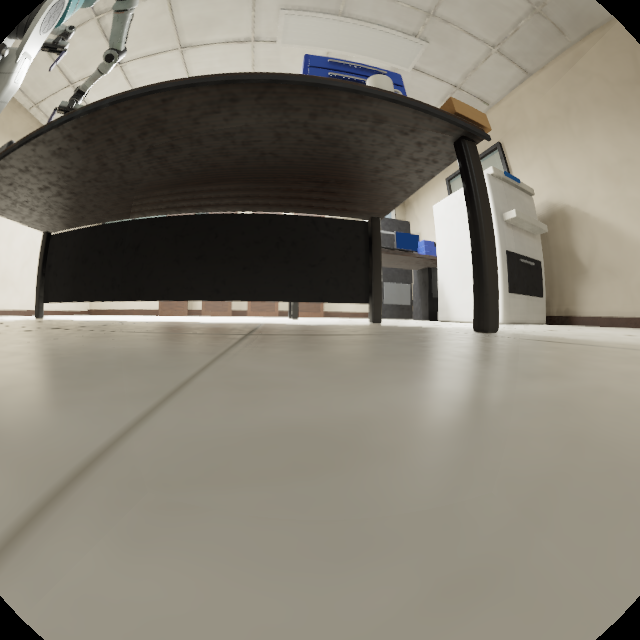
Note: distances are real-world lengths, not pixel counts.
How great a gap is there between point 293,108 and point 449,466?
892mm

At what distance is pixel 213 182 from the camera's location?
104.6 centimetres

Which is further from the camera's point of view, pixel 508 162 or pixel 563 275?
pixel 508 162

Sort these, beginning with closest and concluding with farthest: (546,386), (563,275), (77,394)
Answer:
(77,394), (546,386), (563,275)

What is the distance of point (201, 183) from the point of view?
3.405 ft

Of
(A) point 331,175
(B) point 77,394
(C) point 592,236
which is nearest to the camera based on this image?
(B) point 77,394

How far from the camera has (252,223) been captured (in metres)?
1.433

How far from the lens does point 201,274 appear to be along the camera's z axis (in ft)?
4.543

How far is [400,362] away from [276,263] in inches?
52.27

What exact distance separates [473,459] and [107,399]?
161 millimetres

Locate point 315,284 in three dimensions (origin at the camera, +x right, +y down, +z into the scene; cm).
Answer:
(-2.7, -21.2, 151.1)

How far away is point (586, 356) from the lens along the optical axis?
0.633 ft

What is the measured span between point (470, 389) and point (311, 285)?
1400 millimetres

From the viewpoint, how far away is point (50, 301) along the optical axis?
1.142m

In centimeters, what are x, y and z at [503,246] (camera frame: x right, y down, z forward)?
(145.8, -58.4, 159.9)

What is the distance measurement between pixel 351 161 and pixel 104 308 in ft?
16.986

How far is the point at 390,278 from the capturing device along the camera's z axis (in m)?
4.119

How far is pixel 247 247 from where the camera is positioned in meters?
1.432

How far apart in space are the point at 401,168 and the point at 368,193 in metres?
0.293

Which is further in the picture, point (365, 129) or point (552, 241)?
point (552, 241)

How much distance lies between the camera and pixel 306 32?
1.325 m

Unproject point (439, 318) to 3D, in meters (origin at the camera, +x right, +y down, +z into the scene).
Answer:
(1.240, -0.016, 2.445)

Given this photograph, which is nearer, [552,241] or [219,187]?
[219,187]
